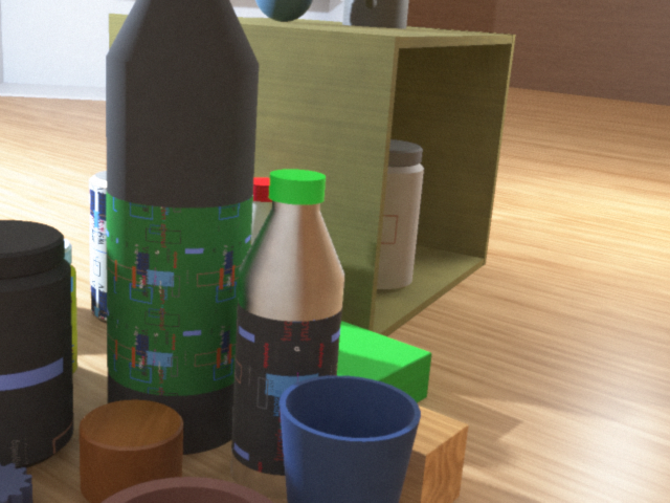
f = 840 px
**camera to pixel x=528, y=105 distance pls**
2643 millimetres

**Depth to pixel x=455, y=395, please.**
621 millimetres

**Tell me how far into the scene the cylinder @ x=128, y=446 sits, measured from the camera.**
438 millimetres

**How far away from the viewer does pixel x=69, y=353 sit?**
491 millimetres

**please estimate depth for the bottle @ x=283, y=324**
444 millimetres

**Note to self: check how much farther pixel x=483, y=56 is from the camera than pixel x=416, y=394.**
294 millimetres

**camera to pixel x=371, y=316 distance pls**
677 millimetres

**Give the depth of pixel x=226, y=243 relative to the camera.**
485 millimetres

